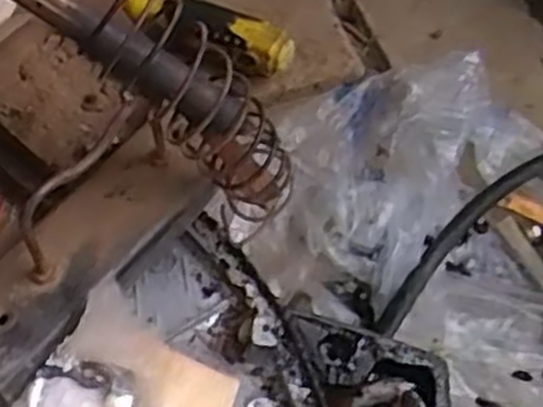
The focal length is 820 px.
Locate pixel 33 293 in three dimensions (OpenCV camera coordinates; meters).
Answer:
(-0.076, 0.029, 0.260)

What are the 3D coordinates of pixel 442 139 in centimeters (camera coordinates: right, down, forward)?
(6.9, -2.6, 33.9)

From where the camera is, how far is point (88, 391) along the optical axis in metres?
0.259

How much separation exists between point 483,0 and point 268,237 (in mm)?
199

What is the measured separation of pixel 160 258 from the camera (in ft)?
0.982

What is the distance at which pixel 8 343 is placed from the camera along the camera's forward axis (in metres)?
0.253

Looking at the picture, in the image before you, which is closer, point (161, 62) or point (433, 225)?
point (161, 62)

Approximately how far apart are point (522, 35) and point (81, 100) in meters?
0.246

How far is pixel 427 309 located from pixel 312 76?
0.481 ft

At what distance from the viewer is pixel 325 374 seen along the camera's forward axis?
0.288 m

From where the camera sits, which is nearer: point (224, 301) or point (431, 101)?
point (224, 301)

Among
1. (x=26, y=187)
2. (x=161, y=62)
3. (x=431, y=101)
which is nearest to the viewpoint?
(x=161, y=62)

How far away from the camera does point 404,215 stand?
0.355 metres

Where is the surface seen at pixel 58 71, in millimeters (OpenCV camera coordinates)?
(-82, -51, 312)

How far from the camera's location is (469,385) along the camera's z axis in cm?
32.4

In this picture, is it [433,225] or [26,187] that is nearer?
[26,187]

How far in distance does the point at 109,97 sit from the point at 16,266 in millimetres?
79

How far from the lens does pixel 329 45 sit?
1.405 ft

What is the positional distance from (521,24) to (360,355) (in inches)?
9.24

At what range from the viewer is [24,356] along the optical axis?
0.251 m

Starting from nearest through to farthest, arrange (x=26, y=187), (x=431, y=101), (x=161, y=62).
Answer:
(x=161, y=62), (x=26, y=187), (x=431, y=101)

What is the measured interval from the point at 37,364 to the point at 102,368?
2.0cm

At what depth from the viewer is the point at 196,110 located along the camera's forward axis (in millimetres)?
251
